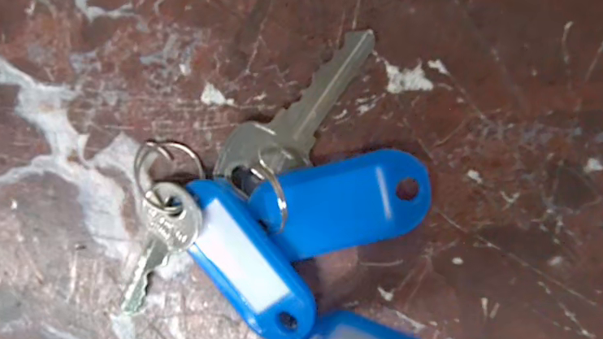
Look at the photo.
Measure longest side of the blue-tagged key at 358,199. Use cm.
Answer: 4.4 centimetres
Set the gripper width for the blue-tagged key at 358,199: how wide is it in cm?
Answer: 2.1 centimetres
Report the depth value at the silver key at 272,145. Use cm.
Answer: 14.3 centimetres
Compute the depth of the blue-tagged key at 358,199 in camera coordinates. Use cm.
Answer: 14.1 centimetres
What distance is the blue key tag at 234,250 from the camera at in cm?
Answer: 14.4 centimetres
